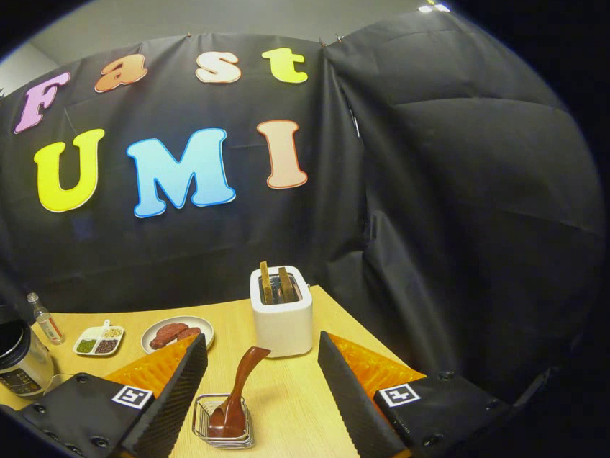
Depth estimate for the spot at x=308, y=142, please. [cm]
87.5 cm
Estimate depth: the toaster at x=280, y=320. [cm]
40.5 cm
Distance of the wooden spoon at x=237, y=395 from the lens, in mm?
216 mm
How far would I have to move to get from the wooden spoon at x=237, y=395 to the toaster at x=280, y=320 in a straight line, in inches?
7.8 in
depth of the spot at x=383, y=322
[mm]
809 mm
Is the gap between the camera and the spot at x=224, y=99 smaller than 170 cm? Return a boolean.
True
